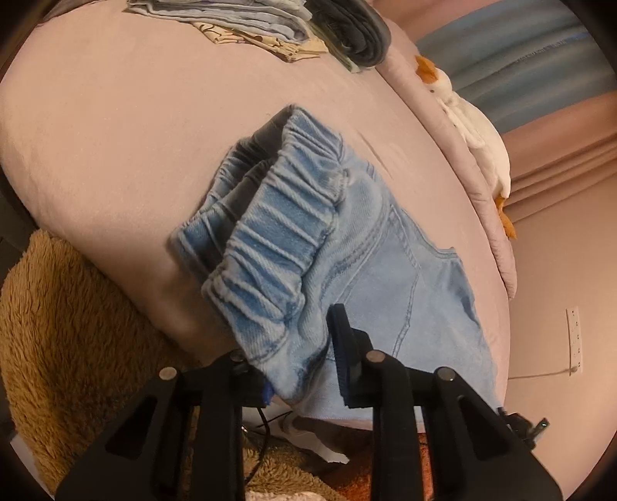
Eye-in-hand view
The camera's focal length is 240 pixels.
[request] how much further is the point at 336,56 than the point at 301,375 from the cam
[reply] 22.9 centimeters
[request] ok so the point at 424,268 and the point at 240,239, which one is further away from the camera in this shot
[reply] The point at 424,268
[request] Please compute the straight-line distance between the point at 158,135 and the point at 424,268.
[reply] 26.9 centimeters
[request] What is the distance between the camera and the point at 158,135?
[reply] 10.6 centimeters
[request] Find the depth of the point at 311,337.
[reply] 9.9 centimeters
